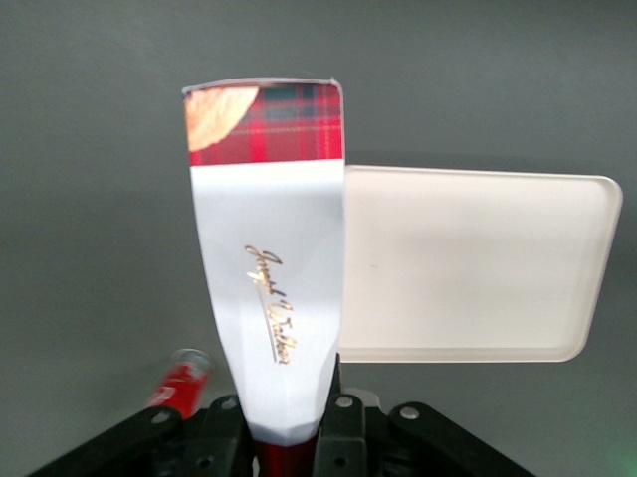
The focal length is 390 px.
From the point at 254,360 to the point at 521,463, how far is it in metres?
0.695

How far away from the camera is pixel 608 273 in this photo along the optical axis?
53.2 cm

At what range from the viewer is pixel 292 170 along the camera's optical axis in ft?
0.298

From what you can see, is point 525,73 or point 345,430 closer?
point 345,430

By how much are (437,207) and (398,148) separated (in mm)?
91

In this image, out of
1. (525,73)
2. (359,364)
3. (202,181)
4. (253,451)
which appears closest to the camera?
(202,181)

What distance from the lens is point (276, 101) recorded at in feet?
0.289

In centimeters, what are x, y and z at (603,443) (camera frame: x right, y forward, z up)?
(45.2, 61.6, -32.1)

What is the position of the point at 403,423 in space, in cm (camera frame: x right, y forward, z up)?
(2.2, 10.4, -4.9)

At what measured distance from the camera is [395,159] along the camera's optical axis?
47.2 centimetres

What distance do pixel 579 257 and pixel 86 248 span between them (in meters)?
0.648

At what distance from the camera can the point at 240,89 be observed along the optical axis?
88 millimetres

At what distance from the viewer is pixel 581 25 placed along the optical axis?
44.1 centimetres

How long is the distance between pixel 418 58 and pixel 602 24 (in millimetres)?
215

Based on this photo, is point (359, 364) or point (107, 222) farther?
point (359, 364)

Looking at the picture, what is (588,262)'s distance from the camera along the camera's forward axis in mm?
525

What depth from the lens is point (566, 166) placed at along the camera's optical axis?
486 millimetres

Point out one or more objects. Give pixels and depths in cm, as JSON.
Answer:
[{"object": "red cookie box", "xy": [274, 298], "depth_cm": 9.9}]
